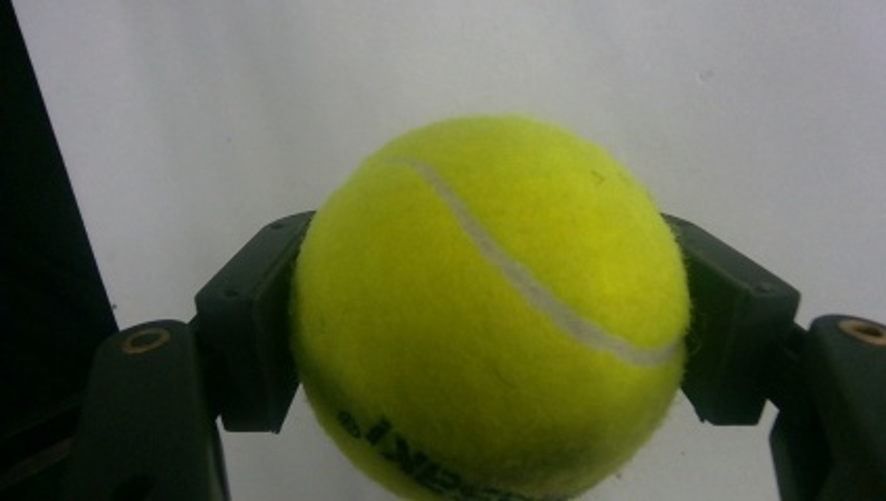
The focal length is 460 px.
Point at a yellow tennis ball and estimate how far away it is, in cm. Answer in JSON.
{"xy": [490, 299], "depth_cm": 6.1}
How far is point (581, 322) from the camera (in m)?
0.062
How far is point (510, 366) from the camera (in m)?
0.060
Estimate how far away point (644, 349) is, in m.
0.066
